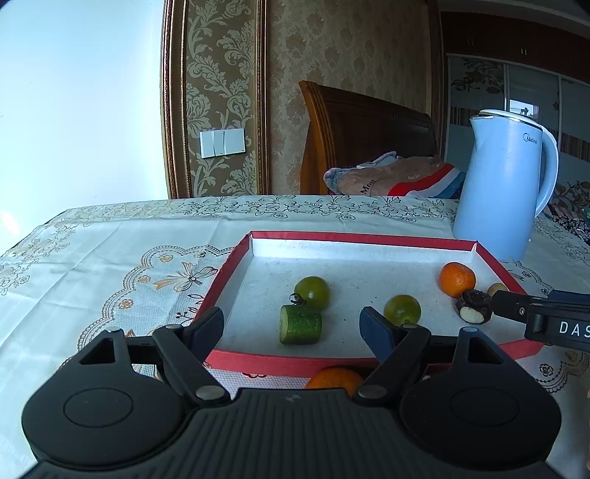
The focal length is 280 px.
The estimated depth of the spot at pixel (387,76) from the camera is 1587 millimetres.
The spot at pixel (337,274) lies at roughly 317 millimetres from the camera.
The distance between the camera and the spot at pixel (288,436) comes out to 46 millimetres.
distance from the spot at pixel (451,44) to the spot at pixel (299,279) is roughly 3916 millimetres
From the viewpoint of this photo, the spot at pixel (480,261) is 312 millimetres away.
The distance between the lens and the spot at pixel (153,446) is 39 millimetres.
